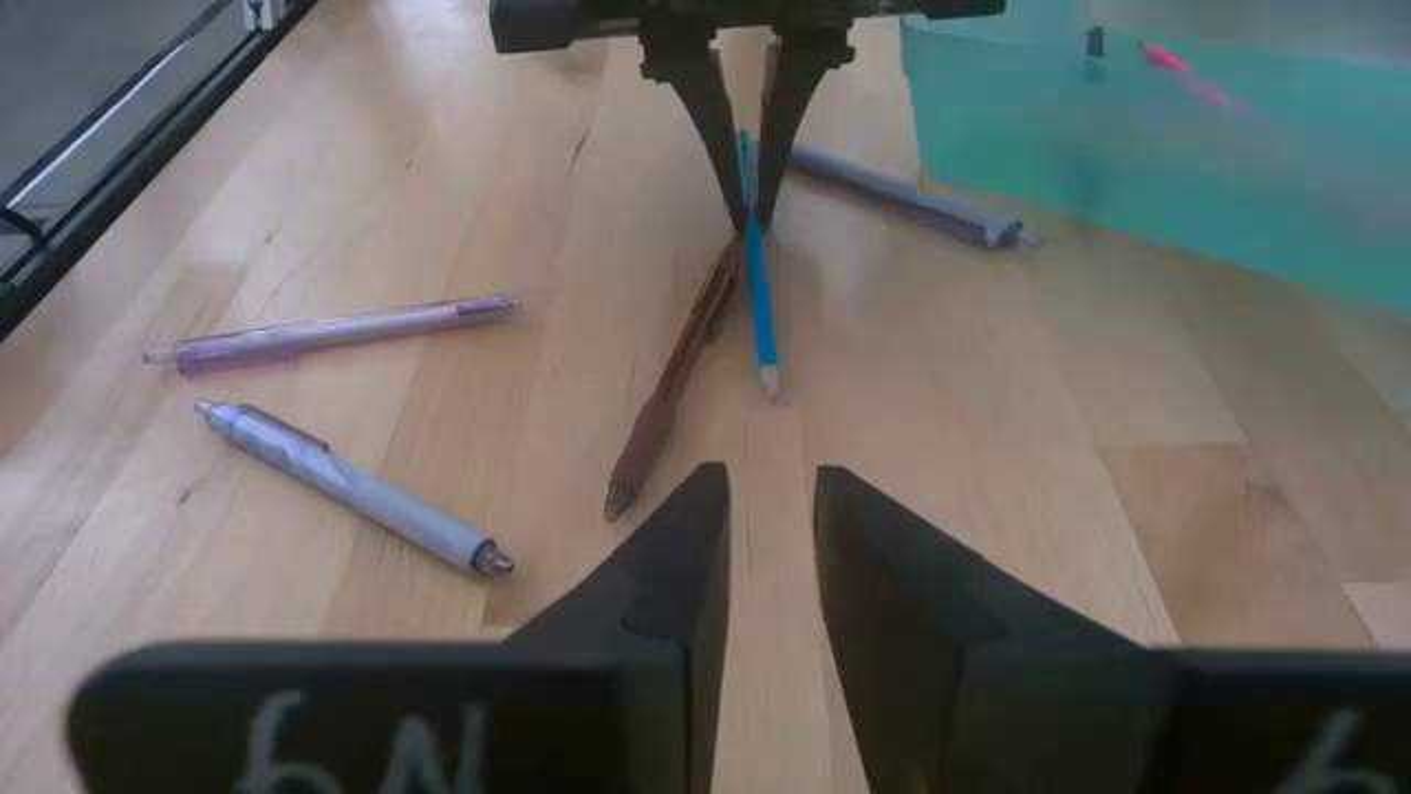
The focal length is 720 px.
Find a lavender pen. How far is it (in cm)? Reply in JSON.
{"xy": [281, 340], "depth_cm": 27.8}
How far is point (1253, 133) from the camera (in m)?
0.245
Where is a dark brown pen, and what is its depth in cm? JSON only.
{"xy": [653, 422], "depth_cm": 24.2}
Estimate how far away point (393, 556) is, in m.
0.218
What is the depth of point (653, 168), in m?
0.354
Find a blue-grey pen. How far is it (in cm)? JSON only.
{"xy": [256, 431], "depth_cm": 24.3}
